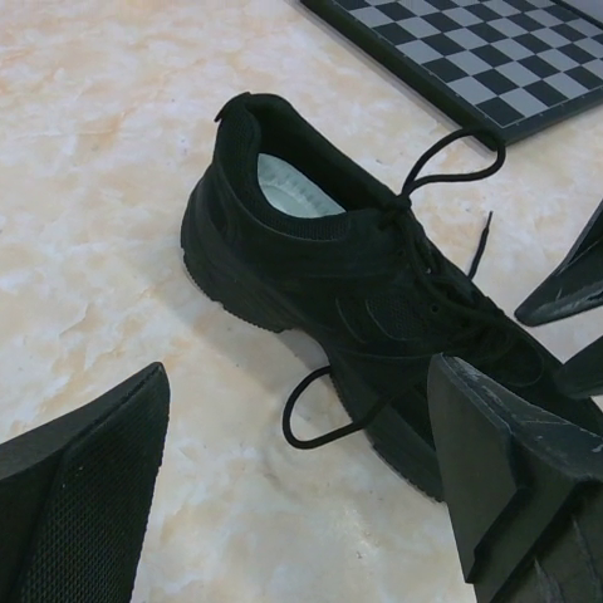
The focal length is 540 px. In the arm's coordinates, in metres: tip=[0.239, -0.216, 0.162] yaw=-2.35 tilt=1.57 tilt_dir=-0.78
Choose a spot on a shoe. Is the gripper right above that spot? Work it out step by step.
Shoe: pixel (313, 256)
Spot straight below the gripper: (264, 536)
Offset right in the picture ≈ 0.012 m
Offset up in the picture ≈ 0.103 m
Picture right, in the arm's axes = (cos(yaw), sin(yaw)) = (cos(-2.35), sin(-2.35)) = (-0.703, -0.711)
Picture up, in the arm's axes = (-sin(yaw), cos(yaw)) = (0.711, -0.703)
Move = offset right × picture right + offset up × picture up = 0.012 × (-0.703, -0.711) + 0.103 × (0.711, -0.703) = (0.065, -0.081) m
Goal = tip + move = (0.239, -0.216) + (0.065, -0.081) = (0.304, -0.297) m
Length of the move = √(0.065² + (-0.081)²) = 0.104 m
Lined up (within 0.02 m)? 0.104 ≥ 0.02, so no
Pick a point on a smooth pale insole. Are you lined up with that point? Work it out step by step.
Smooth pale insole: pixel (294, 194)
Spot straight below the gripper: (264, 536)
Offset right in the picture ≈ 0.003 m
Offset up in the picture ≈ 0.162 m
Picture right, in the arm's axes = (cos(yaw), sin(yaw)) = (cos(-2.35), sin(-2.35)) = (-0.703, -0.711)
Picture up, in the arm's axes = (-sin(yaw), cos(yaw)) = (0.711, -0.703)
Move = offset right × picture right + offset up × picture up = 0.003 × (-0.703, -0.711) + 0.162 × (0.711, -0.703) = (0.113, -0.116) m
Goal = tip + move = (0.239, -0.216) + (0.113, -0.116) = (0.352, -0.332) m
Length of the move = √(0.113² + (-0.116)²) = 0.162 m
Lined up (within 0.02 m)? 0.162 ≥ 0.02, so no
